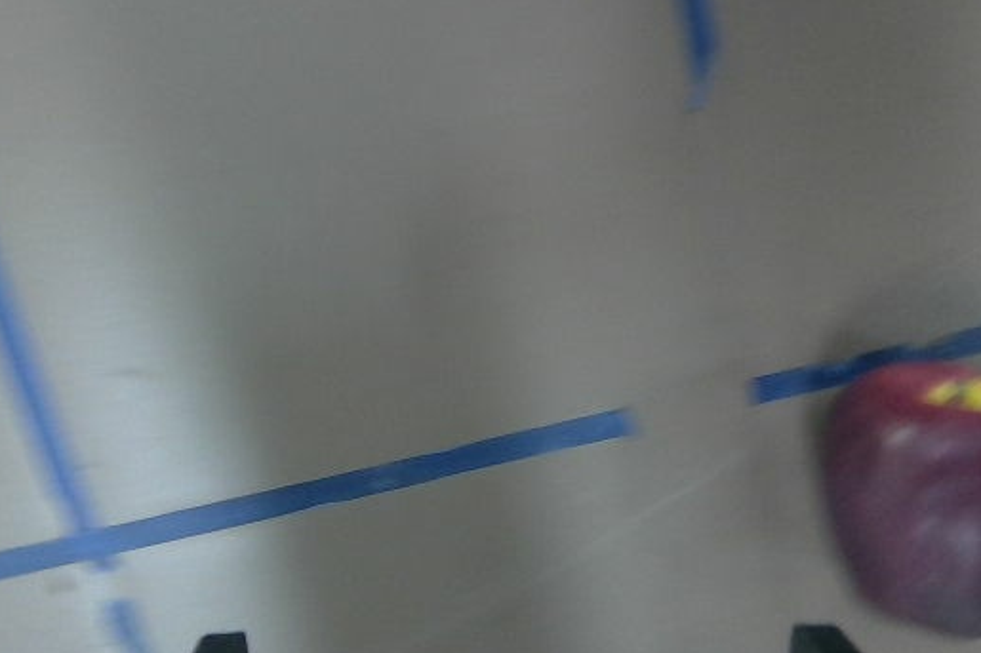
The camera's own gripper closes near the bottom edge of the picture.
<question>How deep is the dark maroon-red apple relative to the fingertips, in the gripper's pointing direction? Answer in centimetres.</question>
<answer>~12.0 cm.</answer>
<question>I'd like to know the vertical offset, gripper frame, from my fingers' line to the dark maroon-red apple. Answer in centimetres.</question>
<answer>0.8 cm up.</answer>
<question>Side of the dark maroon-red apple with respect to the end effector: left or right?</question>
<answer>Right.</answer>
